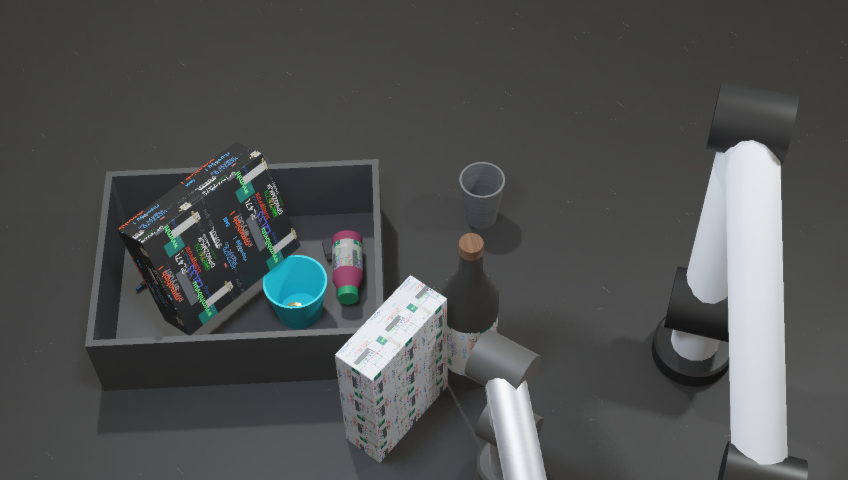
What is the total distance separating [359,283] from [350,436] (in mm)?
239

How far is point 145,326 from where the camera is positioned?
191.2 centimetres

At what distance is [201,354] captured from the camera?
1787mm

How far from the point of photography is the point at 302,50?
7.336 ft

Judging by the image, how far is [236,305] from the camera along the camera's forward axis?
193.1cm

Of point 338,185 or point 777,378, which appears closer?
point 777,378

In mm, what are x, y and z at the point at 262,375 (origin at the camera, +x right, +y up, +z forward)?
(-226, -190, 1840)

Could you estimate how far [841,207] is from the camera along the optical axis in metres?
2.022

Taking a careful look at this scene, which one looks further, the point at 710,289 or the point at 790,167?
the point at 790,167

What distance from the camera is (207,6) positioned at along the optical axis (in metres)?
2.302

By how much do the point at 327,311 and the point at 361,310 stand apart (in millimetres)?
50

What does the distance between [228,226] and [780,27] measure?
3.437ft

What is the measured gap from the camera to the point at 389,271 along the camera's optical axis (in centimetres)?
196.6

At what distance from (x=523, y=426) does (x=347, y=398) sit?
32.9 cm

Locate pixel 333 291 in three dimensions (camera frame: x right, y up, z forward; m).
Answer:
(-0.134, -0.076, 1.943)

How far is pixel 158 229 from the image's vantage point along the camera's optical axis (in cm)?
171.3
